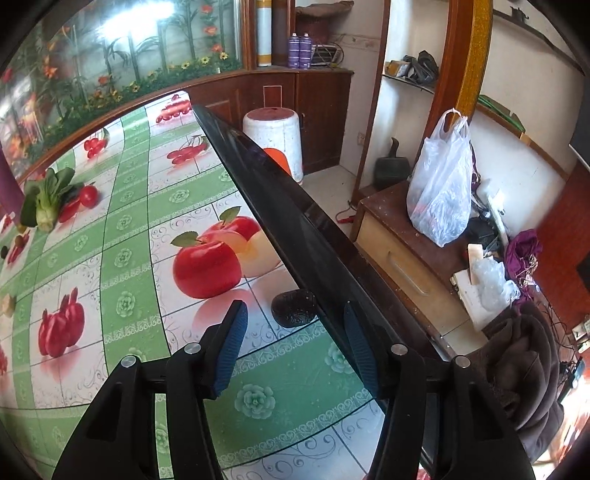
nearer to lens (pixel x=301, y=121 / pixel x=111, y=162) ... pixel x=111, y=162
pixel x=113, y=233 vs pixel x=462, y=390 nearer camera ... pixel x=462, y=390
pixel x=109, y=270 / pixel x=301, y=121 distance ... 1.276 m
estimated depth of pixel x=277, y=215 ... 0.189 m
